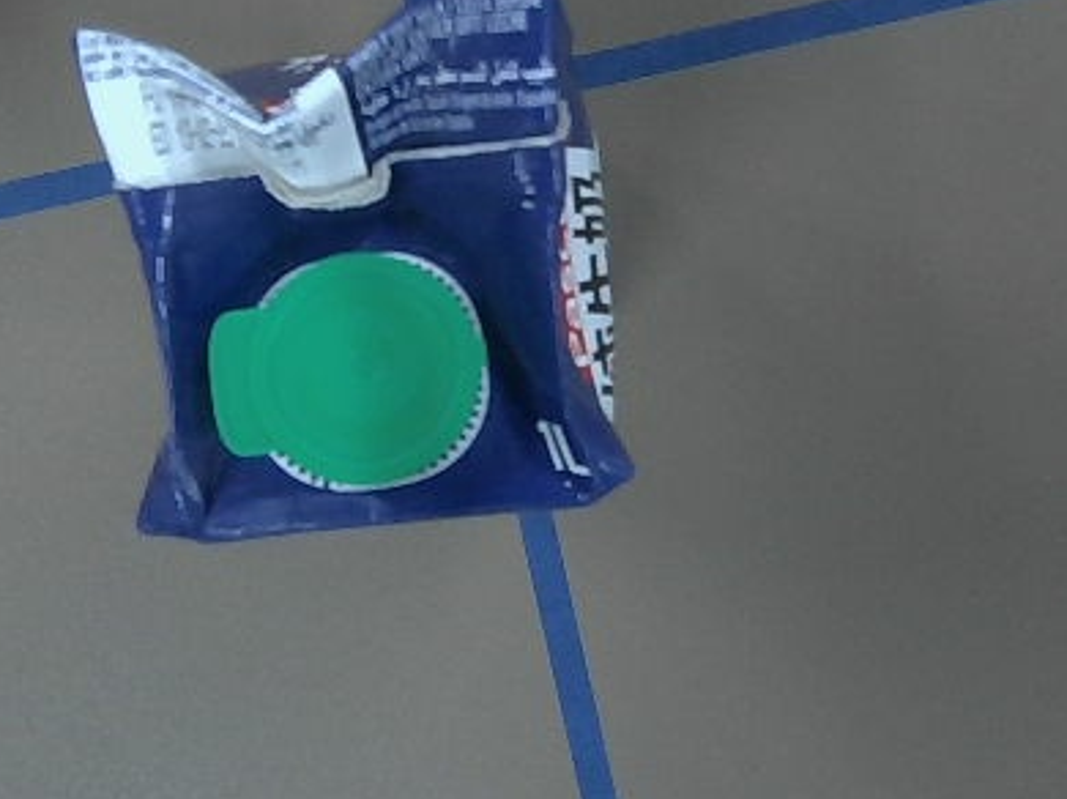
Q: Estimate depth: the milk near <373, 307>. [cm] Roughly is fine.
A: That's 17 cm.
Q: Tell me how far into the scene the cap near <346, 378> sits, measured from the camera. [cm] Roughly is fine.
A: The camera is 17 cm from the cap near <346, 378>.
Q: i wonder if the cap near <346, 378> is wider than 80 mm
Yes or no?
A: No.
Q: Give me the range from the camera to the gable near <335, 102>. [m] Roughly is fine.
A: Close to 0.16 m.
